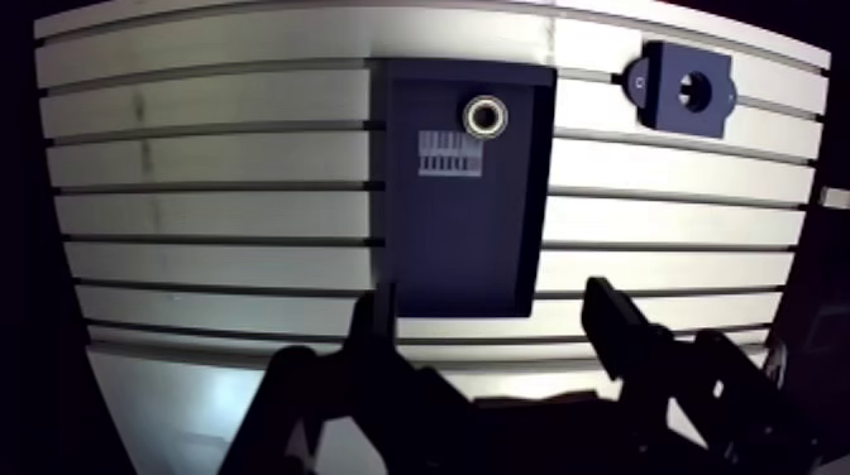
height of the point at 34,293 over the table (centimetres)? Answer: 5.1
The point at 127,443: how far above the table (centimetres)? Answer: 1.6
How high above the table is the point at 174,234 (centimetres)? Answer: 0.0
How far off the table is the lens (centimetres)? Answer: 38.3
